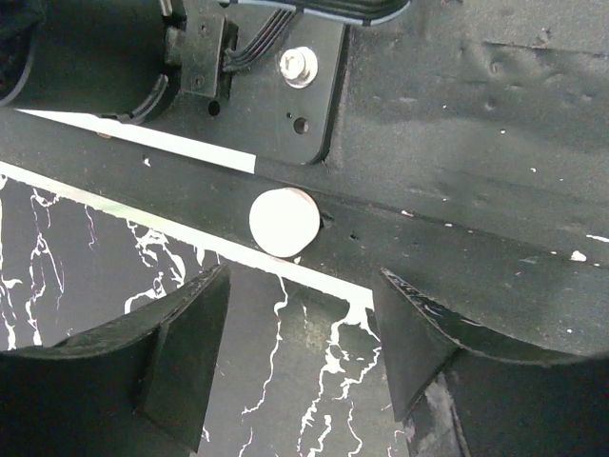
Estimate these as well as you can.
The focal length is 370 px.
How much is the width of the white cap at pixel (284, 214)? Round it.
0.03 meters

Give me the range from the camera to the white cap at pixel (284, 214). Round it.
0.17 meters

